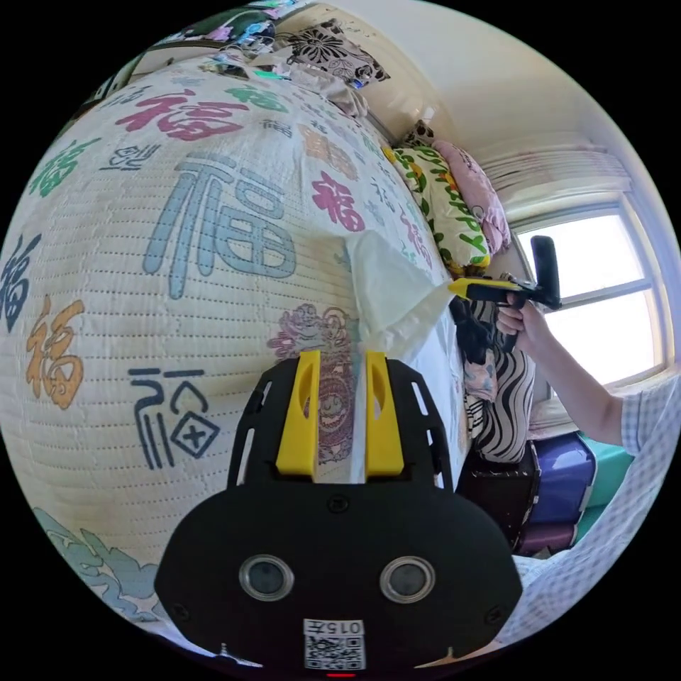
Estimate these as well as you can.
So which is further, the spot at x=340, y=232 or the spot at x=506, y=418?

The spot at x=506, y=418.

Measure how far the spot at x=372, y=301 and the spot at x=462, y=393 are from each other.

663mm.

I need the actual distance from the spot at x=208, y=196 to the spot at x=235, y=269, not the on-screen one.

81mm.

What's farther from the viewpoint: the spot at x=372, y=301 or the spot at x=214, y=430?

The spot at x=372, y=301.

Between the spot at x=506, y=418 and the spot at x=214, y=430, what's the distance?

1013mm.

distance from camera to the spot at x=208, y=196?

123mm.

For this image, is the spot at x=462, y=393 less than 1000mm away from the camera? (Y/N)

Y.

